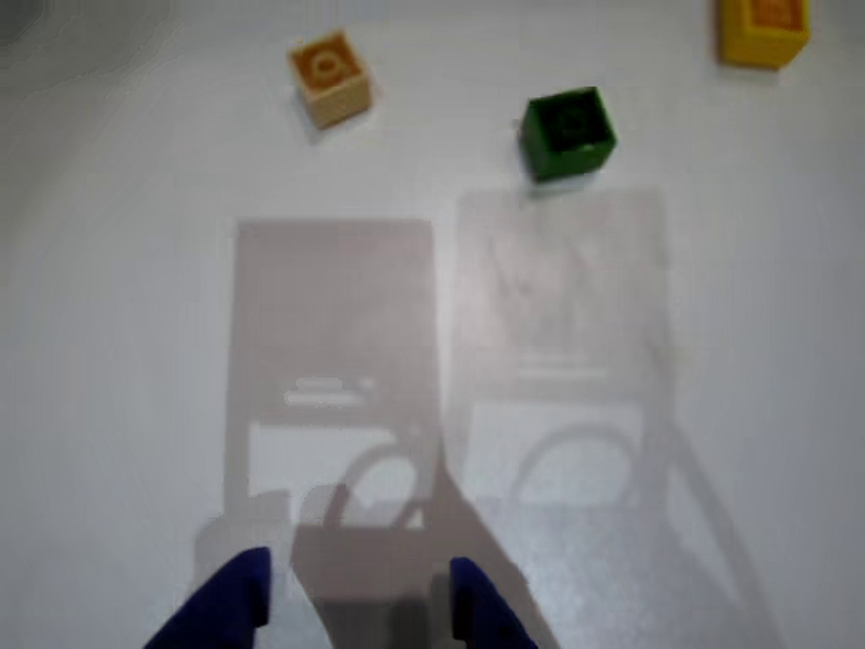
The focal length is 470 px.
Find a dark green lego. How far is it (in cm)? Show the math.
Pixel: (565, 131)
Endpoints: (520, 144), (610, 124)
Span in pixels = sqrt((610 - 520)^2 + (144 - 124)^2) = 92 px
Real span: about 2.3 cm
Distance = focal length * real span / span in pixels = 470 * 2.3 / 92 = 11.8 cm
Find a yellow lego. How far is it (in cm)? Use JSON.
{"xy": [764, 33], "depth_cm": 11.9}
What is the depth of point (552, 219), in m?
0.126
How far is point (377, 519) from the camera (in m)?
0.115
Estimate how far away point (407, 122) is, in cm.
13.3
